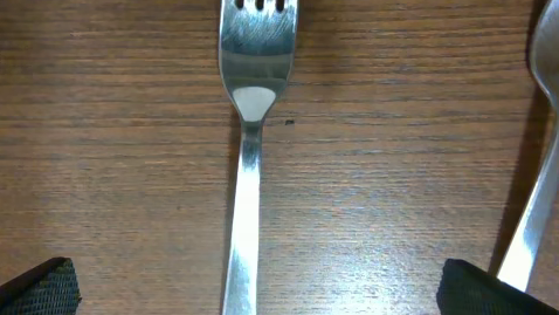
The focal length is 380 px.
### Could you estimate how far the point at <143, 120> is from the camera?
Estimated at 137 millimetres.

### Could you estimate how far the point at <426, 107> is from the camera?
Estimated at 142 millimetres.

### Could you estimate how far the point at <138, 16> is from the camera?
Estimated at 125 millimetres.

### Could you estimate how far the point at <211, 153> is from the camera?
Estimated at 142 millimetres.

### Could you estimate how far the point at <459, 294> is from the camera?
Estimated at 91 millimetres.

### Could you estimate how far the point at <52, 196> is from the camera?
Estimated at 144 millimetres.

